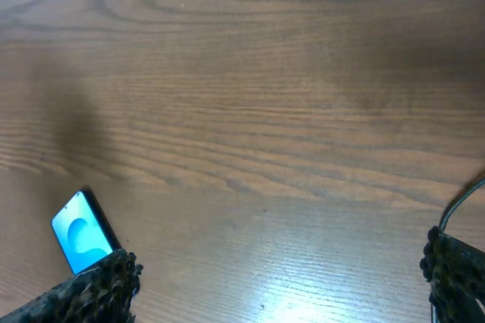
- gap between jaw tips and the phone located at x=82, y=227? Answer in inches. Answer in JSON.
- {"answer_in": 14.5}
